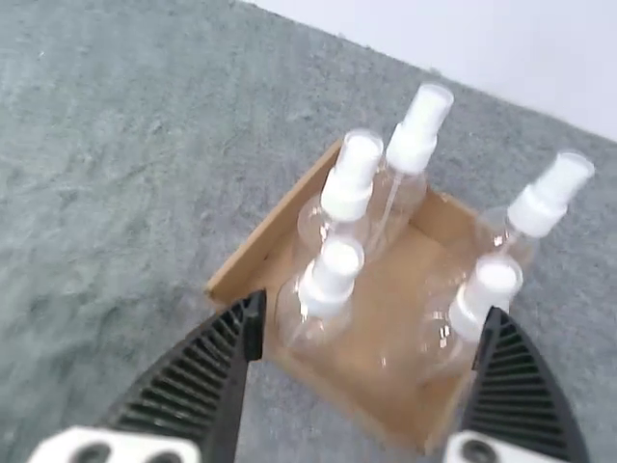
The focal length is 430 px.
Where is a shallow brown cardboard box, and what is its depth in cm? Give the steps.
Position in the image: (415, 419)
Edge pixels: (308, 384), (443, 195)
Apparent size = sqrt((443 - 308)^2 + (384 - 195)^2) = 232 px
True size: about 18.8 cm
Depth = focal length * true size / apparent size = 430 * 18.8 / 232 = 34.8 cm
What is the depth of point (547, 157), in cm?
46.3
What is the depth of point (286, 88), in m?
0.469
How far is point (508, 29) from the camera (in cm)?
46.3
